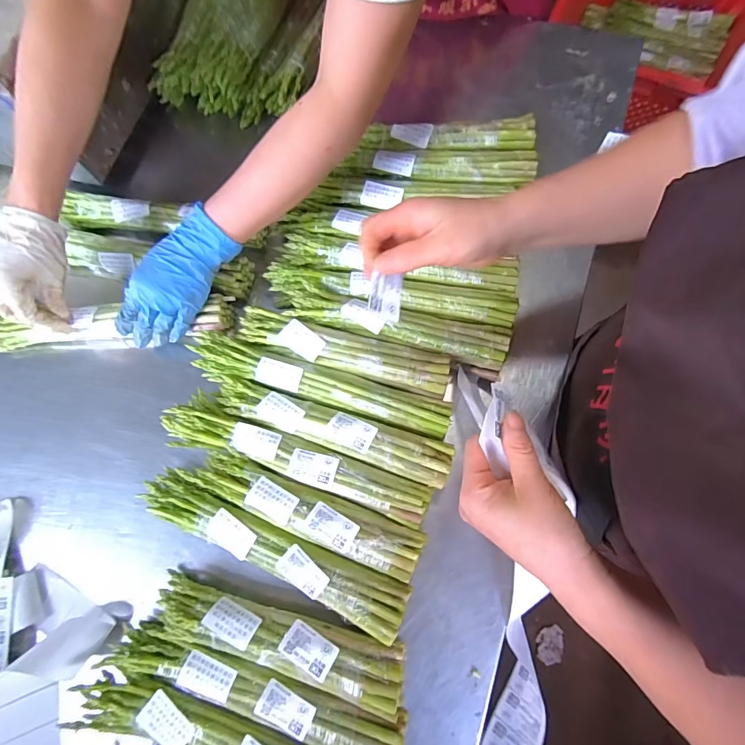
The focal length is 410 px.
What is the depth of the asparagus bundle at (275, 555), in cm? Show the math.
Edges: (150, 480), (401, 622)
Physical size ~ 29.9 cm
Size in pixels = sqrt((401 - 150)**2 + (622 - 480)**2) = 288 px
Distance from the camera = focal length * physical size / size in pixels = 410 * 29.9 / 288 = 42.6 cm
